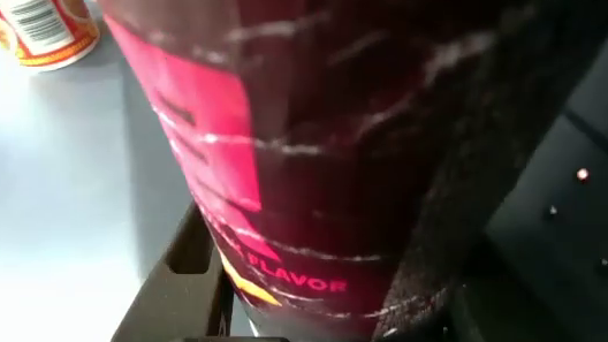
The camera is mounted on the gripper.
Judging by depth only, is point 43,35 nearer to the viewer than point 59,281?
no
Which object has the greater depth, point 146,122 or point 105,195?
point 146,122
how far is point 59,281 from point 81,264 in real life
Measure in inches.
0.5 inches
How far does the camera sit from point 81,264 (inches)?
7.4 inches
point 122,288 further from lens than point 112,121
no
